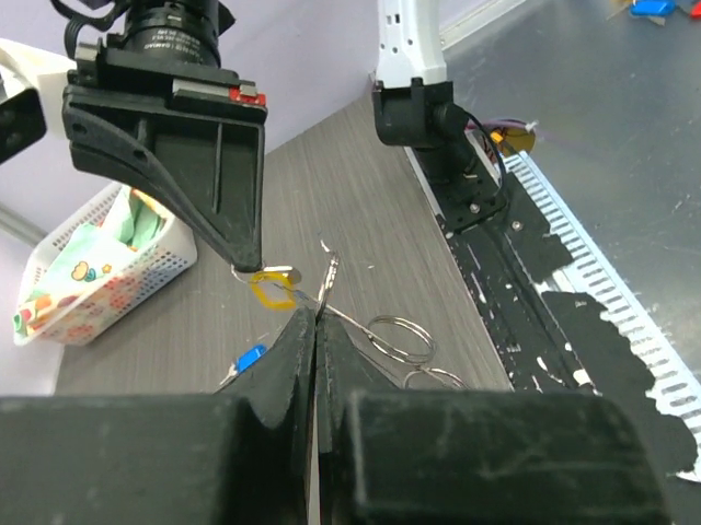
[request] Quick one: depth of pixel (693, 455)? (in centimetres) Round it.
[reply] 36 centimetres
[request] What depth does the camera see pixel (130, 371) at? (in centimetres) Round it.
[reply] 72 centimetres
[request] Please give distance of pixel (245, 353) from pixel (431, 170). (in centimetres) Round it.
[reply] 33 centimetres
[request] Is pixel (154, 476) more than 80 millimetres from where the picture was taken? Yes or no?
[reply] No
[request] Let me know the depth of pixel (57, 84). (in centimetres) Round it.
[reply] 24 centimetres
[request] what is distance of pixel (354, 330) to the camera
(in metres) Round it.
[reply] 0.56 metres
